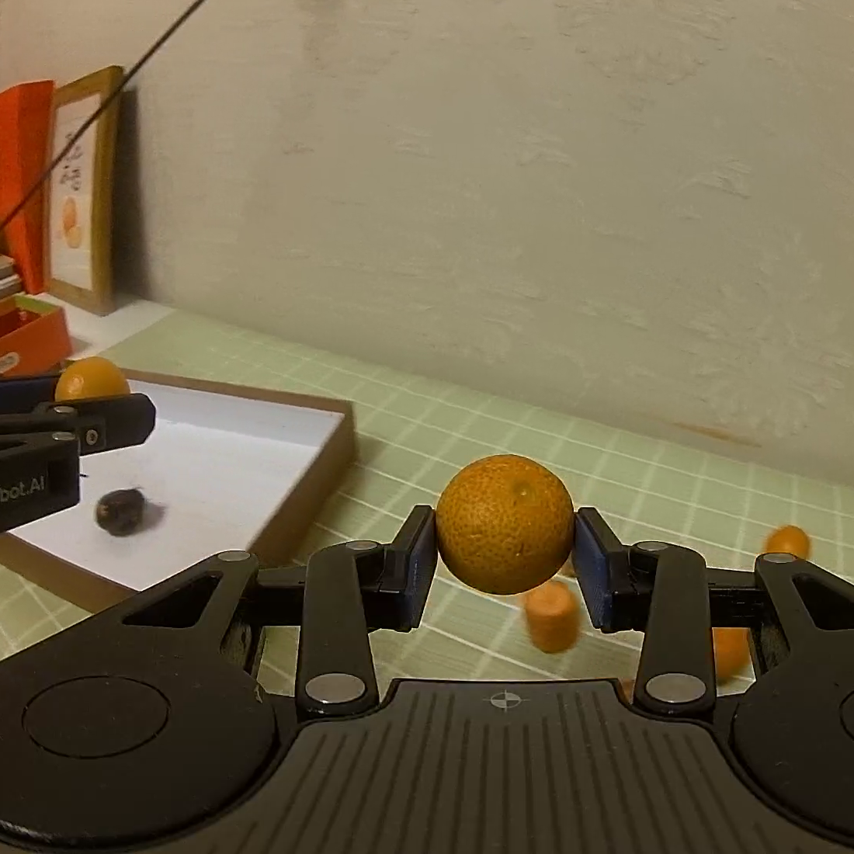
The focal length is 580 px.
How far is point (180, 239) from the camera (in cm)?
68.1
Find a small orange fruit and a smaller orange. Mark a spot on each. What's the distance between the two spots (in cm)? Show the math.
Small orange fruit: pixel (504, 512), depth: about 13.3 cm
Smaller orange: pixel (94, 375), depth: about 17.9 cm
Difference in the image plane: about 15.8 cm
Depth difference = 17.9 - 13.3 = 4.6 cm
Total distance = sqrt(difference in the image plane^2 + depth difference^2) = sqrt(15.8^2 + 4.6^2) = 16.5 cm
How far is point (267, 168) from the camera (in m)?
0.57
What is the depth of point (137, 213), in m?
0.71
